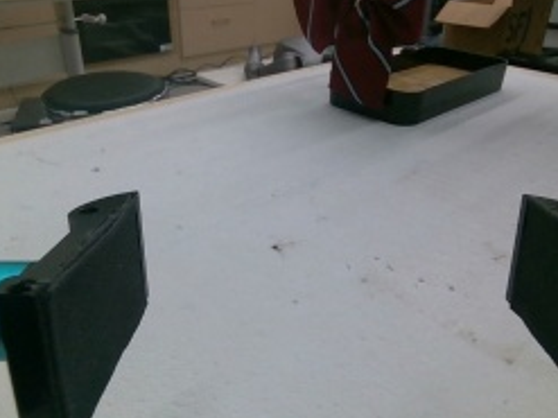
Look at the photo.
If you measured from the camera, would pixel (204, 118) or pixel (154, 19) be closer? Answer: Pretty sure it's pixel (204, 118).
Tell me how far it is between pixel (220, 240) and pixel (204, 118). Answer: It's about 194 mm.
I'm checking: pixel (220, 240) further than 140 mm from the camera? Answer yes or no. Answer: yes
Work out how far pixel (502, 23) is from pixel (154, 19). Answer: approx 1761 mm
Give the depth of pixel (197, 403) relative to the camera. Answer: Approximately 174 mm.
